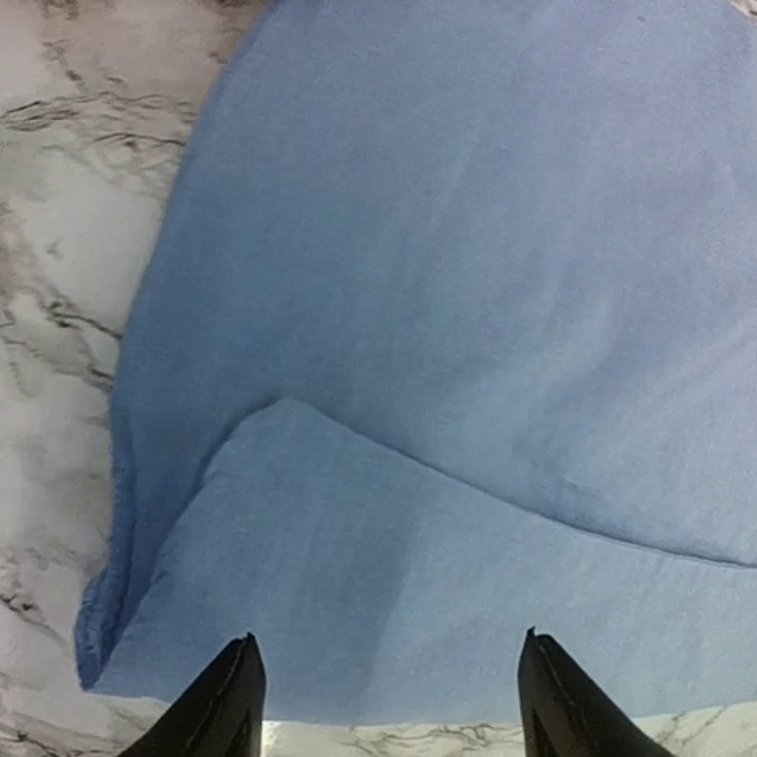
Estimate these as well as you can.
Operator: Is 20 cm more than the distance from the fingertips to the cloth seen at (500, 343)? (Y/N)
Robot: Y
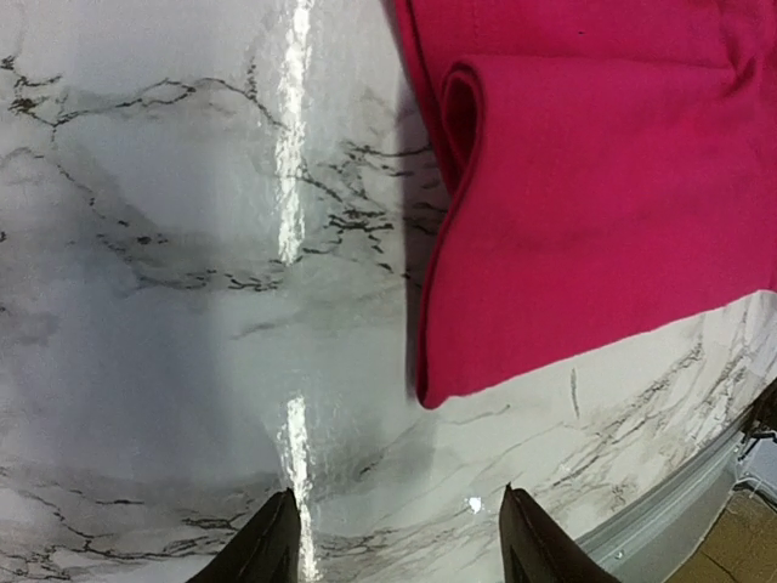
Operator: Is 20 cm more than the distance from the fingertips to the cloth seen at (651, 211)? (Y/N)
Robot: Y
